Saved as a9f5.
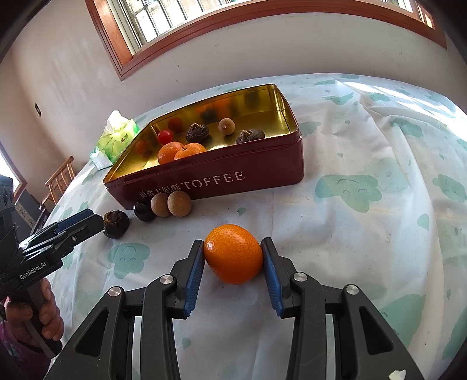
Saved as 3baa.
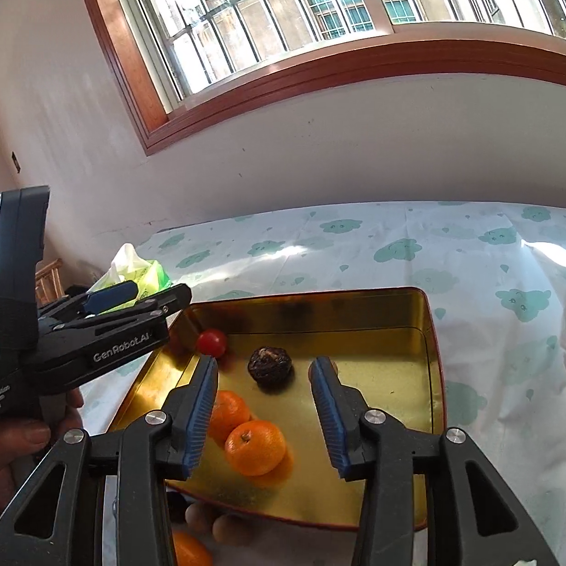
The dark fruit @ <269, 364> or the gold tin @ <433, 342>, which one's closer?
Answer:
the gold tin
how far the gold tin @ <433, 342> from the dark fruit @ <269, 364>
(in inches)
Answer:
approximately 5.2 in
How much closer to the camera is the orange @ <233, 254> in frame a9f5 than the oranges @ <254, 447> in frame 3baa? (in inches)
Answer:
2.5 in
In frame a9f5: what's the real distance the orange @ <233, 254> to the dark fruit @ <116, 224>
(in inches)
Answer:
approximately 5.8 in
